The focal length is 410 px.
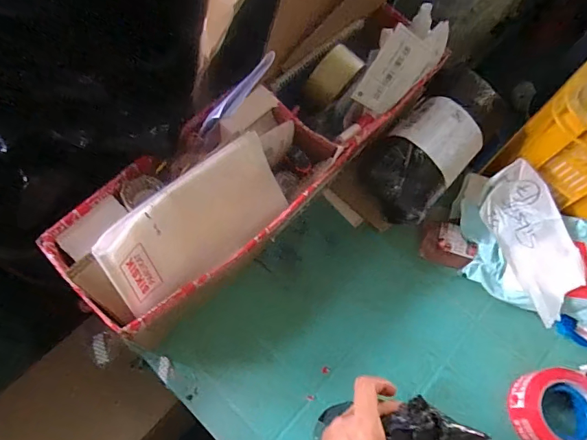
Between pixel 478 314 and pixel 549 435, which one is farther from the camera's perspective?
pixel 478 314

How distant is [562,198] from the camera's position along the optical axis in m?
0.671

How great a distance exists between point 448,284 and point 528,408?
0.193 metres

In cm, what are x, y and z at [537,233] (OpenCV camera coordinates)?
(37.3, 2.2, 65.2)

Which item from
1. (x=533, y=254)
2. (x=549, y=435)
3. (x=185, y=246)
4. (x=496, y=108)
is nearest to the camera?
(x=185, y=246)

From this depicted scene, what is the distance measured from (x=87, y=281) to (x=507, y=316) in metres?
0.592

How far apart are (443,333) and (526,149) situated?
31.4cm

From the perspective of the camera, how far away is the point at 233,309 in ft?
1.954

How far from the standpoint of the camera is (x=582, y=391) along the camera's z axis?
0.558 metres

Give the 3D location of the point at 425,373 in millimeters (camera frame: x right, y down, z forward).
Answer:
(189, 221, 595)

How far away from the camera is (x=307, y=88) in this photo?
618 millimetres

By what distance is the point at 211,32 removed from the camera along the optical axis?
0.490 meters

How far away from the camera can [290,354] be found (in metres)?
0.591

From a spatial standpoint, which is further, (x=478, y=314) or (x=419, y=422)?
(x=478, y=314)

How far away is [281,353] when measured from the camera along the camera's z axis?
58.9 centimetres

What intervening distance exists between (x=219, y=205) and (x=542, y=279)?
48.5 cm

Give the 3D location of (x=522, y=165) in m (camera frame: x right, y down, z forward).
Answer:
(0.344, -0.082, 0.647)

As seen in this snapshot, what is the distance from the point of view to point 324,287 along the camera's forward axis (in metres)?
0.643

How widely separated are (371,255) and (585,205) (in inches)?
12.99

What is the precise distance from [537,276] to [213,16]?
0.574 m

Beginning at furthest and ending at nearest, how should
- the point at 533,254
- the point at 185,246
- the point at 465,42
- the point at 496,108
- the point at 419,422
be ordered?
the point at 496,108 → the point at 465,42 → the point at 533,254 → the point at 185,246 → the point at 419,422

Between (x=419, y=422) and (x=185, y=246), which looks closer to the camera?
(x=419, y=422)

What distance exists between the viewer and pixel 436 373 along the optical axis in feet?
1.958
